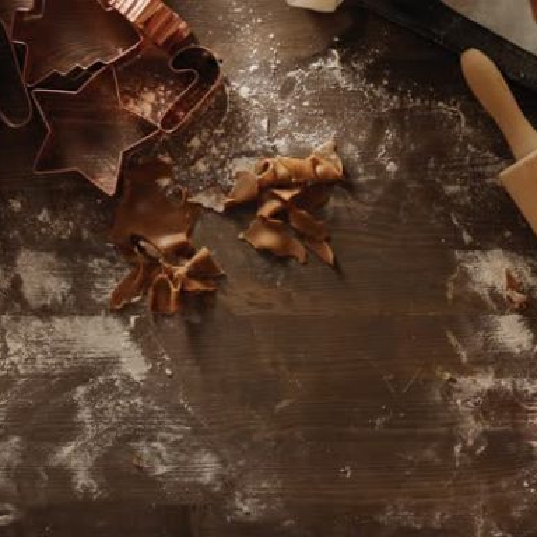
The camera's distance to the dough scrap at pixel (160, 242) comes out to 45 inches.
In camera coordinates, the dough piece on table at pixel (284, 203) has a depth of 45 inches.
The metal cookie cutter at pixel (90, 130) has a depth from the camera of 46 inches.
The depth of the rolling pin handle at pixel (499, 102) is 43 inches.
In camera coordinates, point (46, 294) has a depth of 46 inches.
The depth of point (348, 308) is 46 inches.
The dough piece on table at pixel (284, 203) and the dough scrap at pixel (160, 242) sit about 4 inches from each other.
